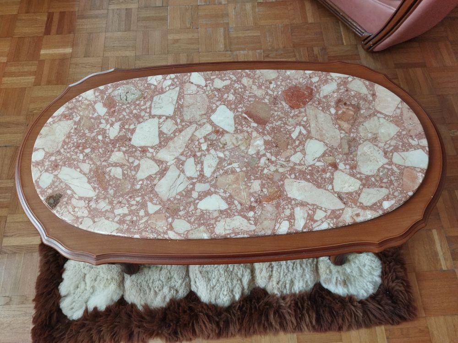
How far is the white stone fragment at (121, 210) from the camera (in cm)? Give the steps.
Endpoints: (114, 212), (128, 209)
Physical span ≈ 3.7 cm
Span in pixels = √((128 - 114)² + (212 - 209)²) = 14 px
Focal length ≈ 360 px
Distance = focal length × physical span / span in pixels = 360 × 3.7 / 14 = 95.1 cm
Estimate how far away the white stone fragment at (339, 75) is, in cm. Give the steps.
Endpoints: (330, 74), (348, 76)
Physical span ≈ 5.8 cm
Span in pixels = √((348 - 330)² + (76 - 74)²) = 18 px
Distance = focal length × physical span / span in pixels = 360 × 5.8 / 18 = 116.0 cm
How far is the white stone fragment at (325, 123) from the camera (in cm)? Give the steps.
Endpoints: (307, 106), (337, 146)
Physical span ≈ 14.5 cm
Span in pixels = √((337 - 307)² + (146 - 106)²) = 50 px
Distance = focal length × physical span / span in pixels = 360 × 14.5 / 50 = 104.4 cm
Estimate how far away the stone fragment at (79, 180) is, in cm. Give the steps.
Endpoints: (61, 167), (93, 197)
Physical span ≈ 12.4 cm
Span in pixels = √((93 - 61)² + (197 - 167)²) = 44 px
Distance = focal length × physical span / span in pixels = 360 × 12.4 / 44 = 101.5 cm
